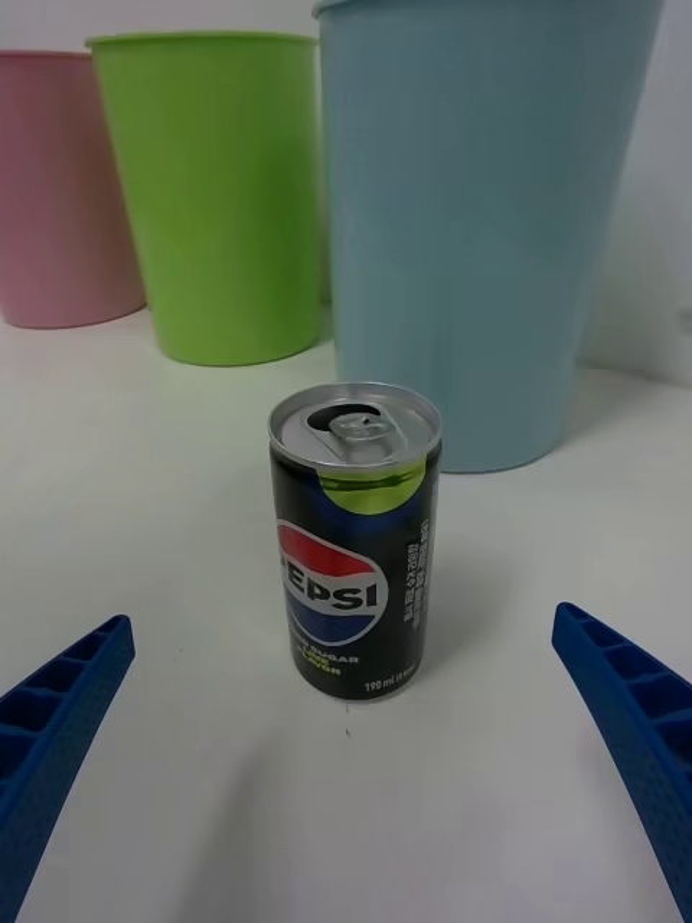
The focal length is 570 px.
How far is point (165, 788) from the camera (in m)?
0.180
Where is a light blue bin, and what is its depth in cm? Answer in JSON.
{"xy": [476, 217], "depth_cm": 24.9}
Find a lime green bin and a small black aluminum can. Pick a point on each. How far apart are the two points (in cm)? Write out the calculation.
Lime green bin: pixel (215, 195), depth ~ 39.0 cm
Small black aluminum can: pixel (355, 537), depth ~ 16.3 cm
Difference across the image ~ 22.7 cm
Depth difference = 39.0 - 16.3 = 22.7 cm
Distance = sqrt(difference across the image**2 + depth difference**2) = sqrt(22.7**2 + 22.7**2) = 32.1 cm
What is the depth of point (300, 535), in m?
0.169
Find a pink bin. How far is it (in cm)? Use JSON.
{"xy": [58, 189], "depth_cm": 48.7}
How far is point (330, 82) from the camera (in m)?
0.258
